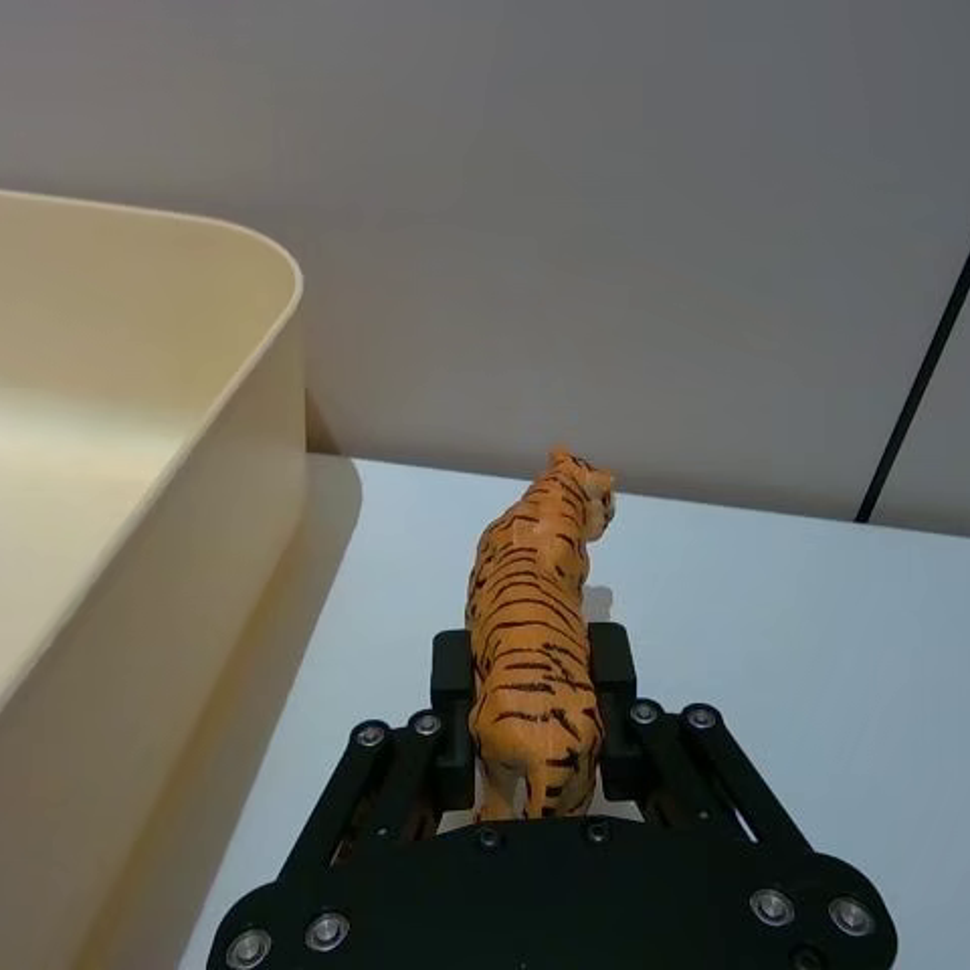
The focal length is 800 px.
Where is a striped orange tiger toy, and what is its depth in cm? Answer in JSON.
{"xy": [534, 605], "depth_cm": 16.3}
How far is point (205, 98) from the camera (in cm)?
23.0
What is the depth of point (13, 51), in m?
0.228
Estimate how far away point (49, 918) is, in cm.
13.6
